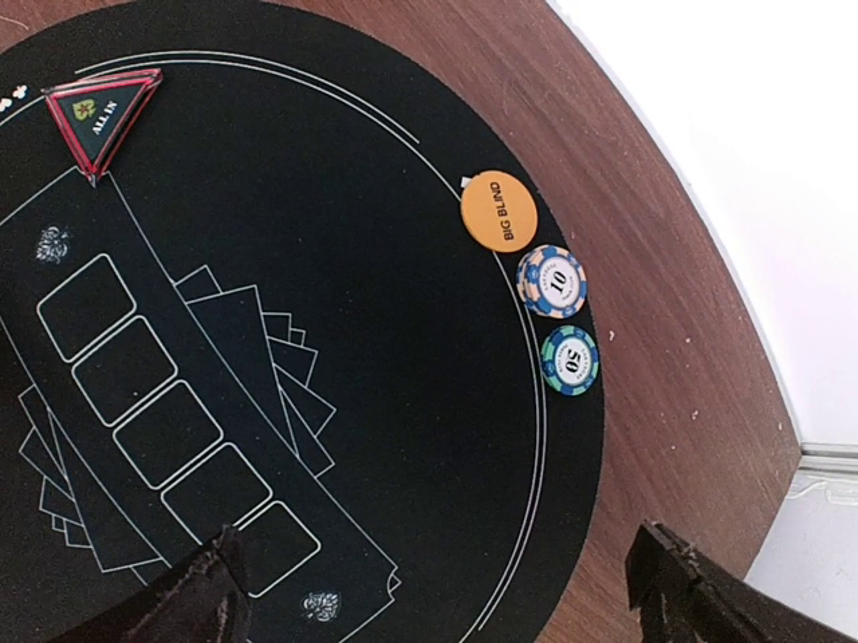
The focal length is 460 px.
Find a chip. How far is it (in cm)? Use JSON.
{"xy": [570, 354], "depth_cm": 25.5}
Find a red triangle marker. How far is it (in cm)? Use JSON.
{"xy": [94, 110], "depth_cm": 16.8}
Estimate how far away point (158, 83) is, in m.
0.185
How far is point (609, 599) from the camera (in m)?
0.263
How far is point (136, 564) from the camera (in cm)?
16.0
